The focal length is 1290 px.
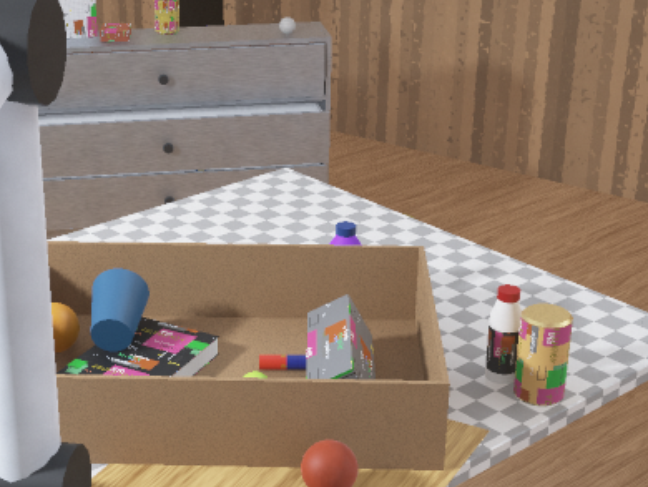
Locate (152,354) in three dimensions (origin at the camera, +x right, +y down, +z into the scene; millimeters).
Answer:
(-234, 152, 1741)

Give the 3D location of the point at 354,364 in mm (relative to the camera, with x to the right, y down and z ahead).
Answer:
(38, 152, 1608)

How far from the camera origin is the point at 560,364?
1679mm

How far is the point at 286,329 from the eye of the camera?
187.8cm

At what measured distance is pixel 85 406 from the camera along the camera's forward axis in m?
1.52

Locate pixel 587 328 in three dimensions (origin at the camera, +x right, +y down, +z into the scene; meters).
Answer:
(0.386, 0.125, 1.910)

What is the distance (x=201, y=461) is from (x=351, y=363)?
221 mm

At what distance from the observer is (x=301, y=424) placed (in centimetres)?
152.9

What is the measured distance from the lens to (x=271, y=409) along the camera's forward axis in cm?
152.1

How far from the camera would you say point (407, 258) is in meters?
1.87

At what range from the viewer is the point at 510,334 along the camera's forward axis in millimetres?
1724

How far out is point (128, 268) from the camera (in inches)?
73.91

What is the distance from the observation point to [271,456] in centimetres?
154.7
